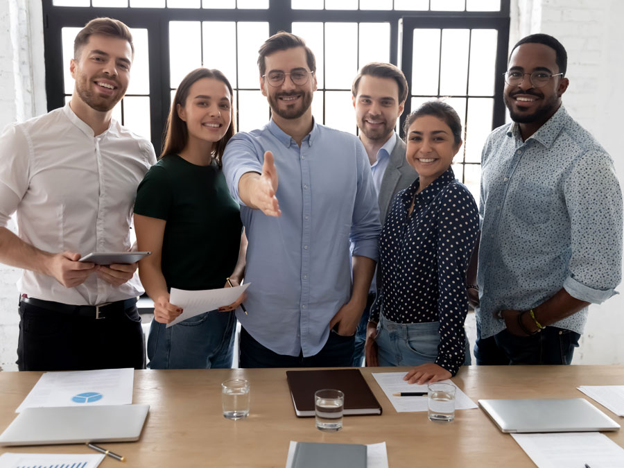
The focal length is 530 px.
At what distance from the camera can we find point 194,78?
2.02m

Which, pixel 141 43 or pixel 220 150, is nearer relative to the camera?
pixel 220 150

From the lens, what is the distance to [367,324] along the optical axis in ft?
7.29

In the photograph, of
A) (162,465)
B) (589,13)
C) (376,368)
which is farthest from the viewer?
(589,13)

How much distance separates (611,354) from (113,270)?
355 centimetres

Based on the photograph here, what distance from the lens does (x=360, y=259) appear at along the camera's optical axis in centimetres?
204

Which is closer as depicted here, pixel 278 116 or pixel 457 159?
pixel 278 116

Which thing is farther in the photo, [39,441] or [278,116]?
[278,116]

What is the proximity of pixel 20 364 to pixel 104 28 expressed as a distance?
4.23 feet

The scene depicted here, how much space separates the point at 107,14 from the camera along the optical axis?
12.3 ft

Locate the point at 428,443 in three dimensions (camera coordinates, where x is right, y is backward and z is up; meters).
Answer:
(0.28, -1.25, -0.50)

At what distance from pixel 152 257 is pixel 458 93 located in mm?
3028

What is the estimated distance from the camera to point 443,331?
163 cm

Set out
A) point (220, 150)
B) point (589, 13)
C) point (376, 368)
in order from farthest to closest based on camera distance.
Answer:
point (589, 13) > point (220, 150) > point (376, 368)

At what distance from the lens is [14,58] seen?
3.47 meters

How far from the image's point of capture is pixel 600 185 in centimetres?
175

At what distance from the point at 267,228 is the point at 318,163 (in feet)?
1.01

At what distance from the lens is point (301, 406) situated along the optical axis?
4.60 feet

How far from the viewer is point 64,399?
4.79 ft

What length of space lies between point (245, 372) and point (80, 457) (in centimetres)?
60

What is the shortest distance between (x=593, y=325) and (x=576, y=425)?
2799 mm

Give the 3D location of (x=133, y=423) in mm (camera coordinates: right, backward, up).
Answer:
(-442, -1302, -469)

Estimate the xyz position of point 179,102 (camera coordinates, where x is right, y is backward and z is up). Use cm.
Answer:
(-52, -205, 51)
